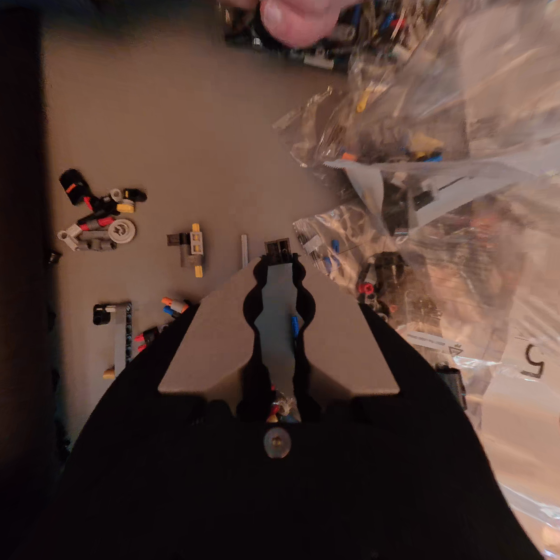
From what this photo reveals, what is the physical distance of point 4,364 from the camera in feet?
0.507

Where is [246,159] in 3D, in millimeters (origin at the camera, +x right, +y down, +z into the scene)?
(-26, -96, 186)

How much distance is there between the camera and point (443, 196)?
10.7 centimetres

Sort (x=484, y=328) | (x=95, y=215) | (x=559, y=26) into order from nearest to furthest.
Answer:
(x=559, y=26) < (x=484, y=328) < (x=95, y=215)

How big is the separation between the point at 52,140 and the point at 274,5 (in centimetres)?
19.1

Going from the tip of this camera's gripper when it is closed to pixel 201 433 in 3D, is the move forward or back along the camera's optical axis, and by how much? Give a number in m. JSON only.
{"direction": "back", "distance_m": 0.102}

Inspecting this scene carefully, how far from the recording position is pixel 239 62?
188 millimetres

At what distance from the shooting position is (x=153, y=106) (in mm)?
187

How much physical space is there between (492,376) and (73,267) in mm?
298

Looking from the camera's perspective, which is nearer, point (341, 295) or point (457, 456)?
point (457, 456)

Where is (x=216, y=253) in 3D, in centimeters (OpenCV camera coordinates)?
(-4.9, -2.1, 18.3)

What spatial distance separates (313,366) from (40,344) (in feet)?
0.671

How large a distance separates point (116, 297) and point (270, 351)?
0.126 m

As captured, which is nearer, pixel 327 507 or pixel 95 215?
pixel 327 507

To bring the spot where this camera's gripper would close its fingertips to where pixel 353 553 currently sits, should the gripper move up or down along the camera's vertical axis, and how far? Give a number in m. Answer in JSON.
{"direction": "down", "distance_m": 0.058}

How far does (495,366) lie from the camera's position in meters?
0.142

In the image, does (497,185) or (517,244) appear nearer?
(497,185)

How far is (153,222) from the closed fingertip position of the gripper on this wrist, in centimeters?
10.8

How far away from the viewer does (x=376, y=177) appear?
13.9 cm

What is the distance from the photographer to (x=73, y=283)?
0.181m

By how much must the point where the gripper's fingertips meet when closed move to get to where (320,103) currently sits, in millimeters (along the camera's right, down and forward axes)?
(32, -126, 34)

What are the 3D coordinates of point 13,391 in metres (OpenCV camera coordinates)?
(-0.176, 0.074, 0.155)

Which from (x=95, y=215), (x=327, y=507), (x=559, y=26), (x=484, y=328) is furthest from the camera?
(x=95, y=215)

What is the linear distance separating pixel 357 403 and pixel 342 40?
0.794 ft

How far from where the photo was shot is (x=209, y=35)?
0.620 feet

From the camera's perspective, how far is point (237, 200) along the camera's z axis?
185 mm

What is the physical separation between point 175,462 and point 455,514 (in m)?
0.051
